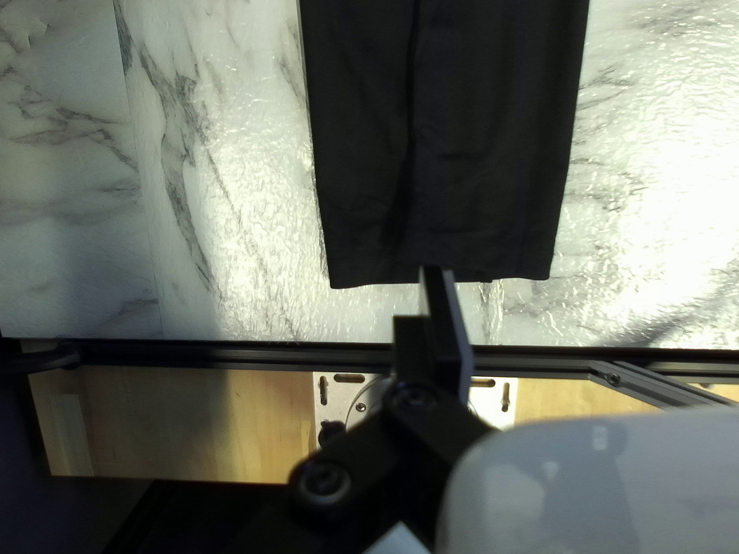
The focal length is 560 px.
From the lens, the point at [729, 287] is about 0.469 metres away.
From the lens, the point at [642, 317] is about 0.484 metres away.
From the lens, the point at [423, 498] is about 0.111 metres away.
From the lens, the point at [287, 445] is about 0.564 metres away.
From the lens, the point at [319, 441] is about 0.544 metres away.
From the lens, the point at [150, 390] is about 0.558 metres away.
